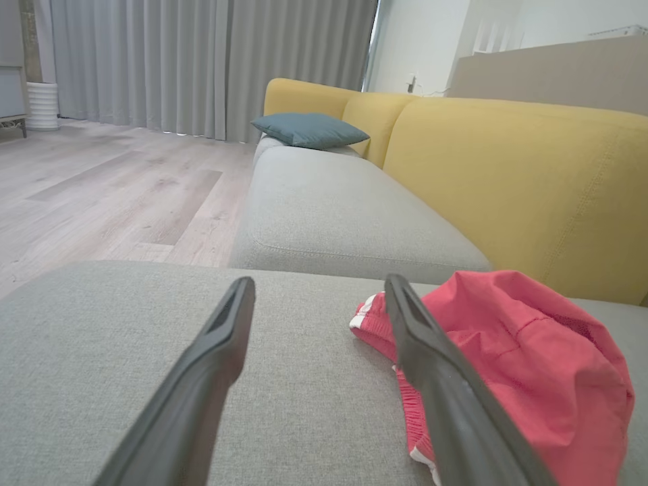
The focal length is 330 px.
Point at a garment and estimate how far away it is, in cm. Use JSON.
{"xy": [543, 355], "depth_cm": 20.0}
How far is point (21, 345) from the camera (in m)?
0.277
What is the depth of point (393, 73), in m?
2.556
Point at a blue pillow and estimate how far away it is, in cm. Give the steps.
Position in the image: (309, 130)
Edge pixels: (261, 130), (362, 130)
Size in pixels = 362 - 261 = 101 px
True size ≈ 54.0 cm
Depth = focal length × true size / size in pixels = 330 × 54.0 / 101 = 176.4 cm
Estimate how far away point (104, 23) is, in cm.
295.3
